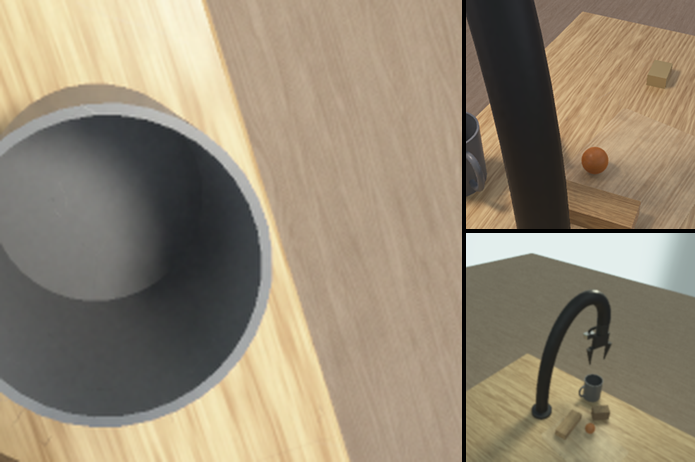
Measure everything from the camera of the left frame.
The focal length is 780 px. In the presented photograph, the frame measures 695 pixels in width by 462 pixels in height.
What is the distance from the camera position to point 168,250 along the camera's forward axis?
306 millimetres

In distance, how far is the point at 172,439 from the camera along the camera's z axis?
1.079 feet

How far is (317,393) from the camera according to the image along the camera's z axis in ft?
1.104

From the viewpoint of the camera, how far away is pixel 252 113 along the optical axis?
1117mm

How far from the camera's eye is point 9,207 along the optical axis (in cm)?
29.0

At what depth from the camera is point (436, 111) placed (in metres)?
1.169

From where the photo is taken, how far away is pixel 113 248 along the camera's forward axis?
301mm
